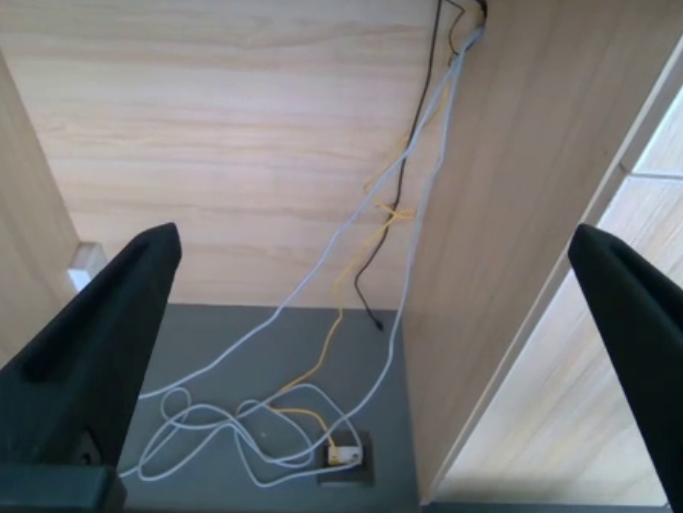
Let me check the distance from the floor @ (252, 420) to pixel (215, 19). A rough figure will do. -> 74 cm.
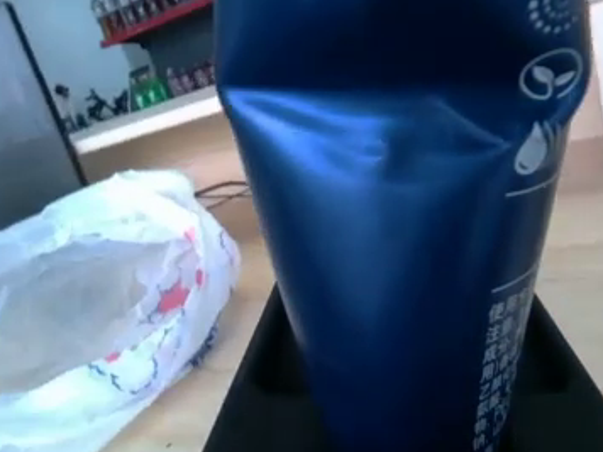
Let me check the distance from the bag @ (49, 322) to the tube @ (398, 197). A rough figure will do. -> 64 cm.
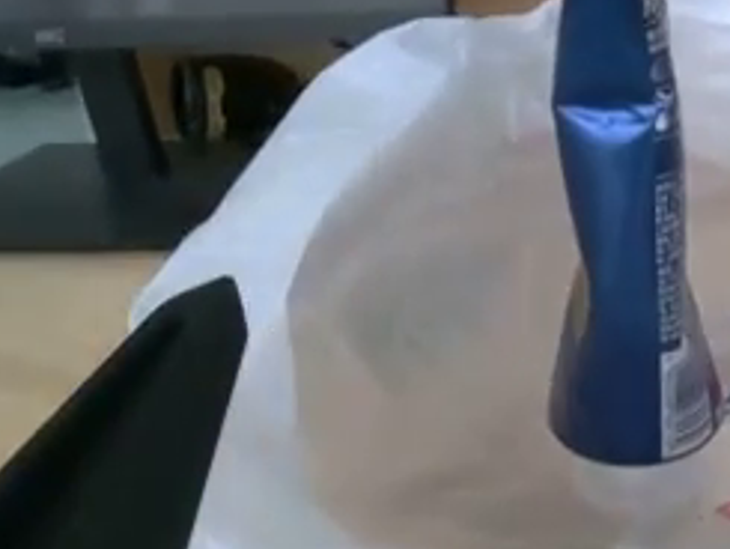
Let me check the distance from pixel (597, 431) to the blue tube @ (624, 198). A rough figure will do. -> 7 cm.
